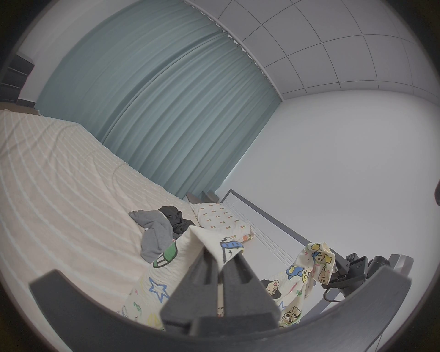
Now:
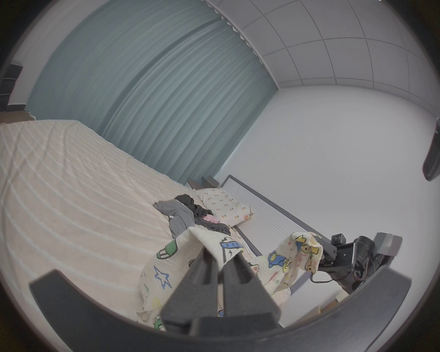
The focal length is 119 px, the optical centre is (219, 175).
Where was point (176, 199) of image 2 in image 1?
[159, 210]
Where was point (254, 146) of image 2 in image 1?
[257, 159]
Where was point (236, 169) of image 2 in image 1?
[238, 184]
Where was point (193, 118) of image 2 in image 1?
[193, 129]
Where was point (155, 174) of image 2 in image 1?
[147, 183]
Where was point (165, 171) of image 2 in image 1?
[162, 182]
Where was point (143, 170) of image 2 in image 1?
[134, 177]
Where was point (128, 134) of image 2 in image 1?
[127, 142]
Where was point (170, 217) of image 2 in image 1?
[145, 229]
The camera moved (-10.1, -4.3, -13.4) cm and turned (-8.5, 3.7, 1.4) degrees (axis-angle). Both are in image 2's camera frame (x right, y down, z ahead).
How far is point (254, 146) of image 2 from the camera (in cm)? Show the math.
In image 1: (257, 159)
Lens distortion: small
With the camera's turn undone = (257, 159) rotated by (8.5, -3.7, -1.4) degrees = (249, 140)
Disparity in y = 140 − 146 = -6 px, too small to triangulate
Depth ≈ 168.9 cm
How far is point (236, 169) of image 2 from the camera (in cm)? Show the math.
In image 1: (238, 184)
Lens distortion: small
With the camera's turn undone = (238, 184) rotated by (8.5, -3.7, -1.4) degrees = (230, 166)
Disparity in x = 230 − 236 = -6 px, too small to triangulate
Depth ≈ 171.5 cm
